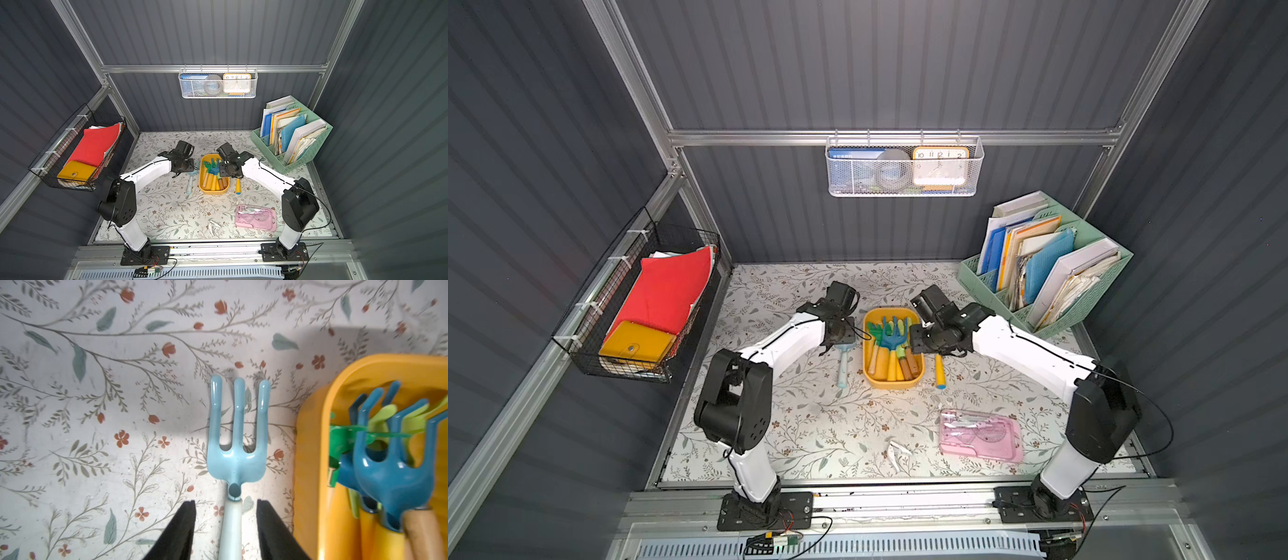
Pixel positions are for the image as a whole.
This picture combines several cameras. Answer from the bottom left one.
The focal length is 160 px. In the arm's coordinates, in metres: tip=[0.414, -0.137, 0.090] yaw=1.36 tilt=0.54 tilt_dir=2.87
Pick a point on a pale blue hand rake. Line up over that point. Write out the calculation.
Pale blue hand rake: pixel (238, 447)
Where the gripper would land: (221, 477)
Gap right in the image: about 0.017 m
Gap up in the image: about 0.028 m
Image right, in the arm's axes = (cos(yaw), sin(yaw)) = (cos(1.36), sin(1.36)) = (0.209, 0.978)
Image up, in the arm's axes = (-sin(yaw), cos(yaw)) = (-0.978, 0.209)
Move = gap right * image right + gap up * image up = 0.017 * (0.209, 0.978) + 0.028 * (-0.978, 0.209) = (-0.024, 0.022) m
Goal = tip + move = (0.414, -0.137) + (-0.024, 0.022) = (0.390, -0.115) m
Length of the move = sqrt((-0.024)^2 + 0.022^2) = 0.033 m
Lined up before the move (within 0.02 m)? 0.033 >= 0.02, so no
